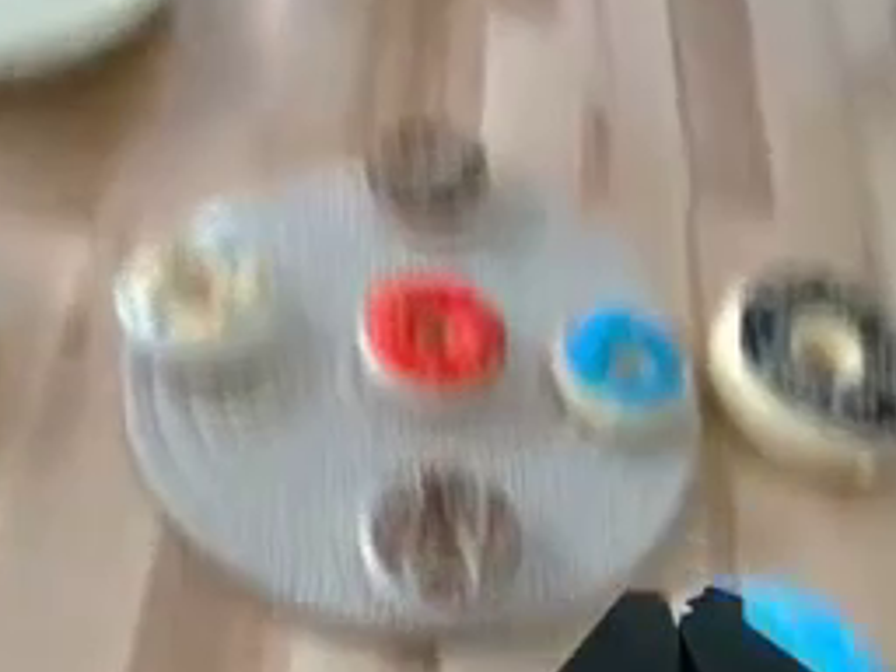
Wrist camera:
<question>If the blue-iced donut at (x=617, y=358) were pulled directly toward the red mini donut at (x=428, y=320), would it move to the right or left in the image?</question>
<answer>left</answer>
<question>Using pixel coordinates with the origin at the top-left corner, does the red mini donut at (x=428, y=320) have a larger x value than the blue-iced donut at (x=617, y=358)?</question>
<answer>no</answer>
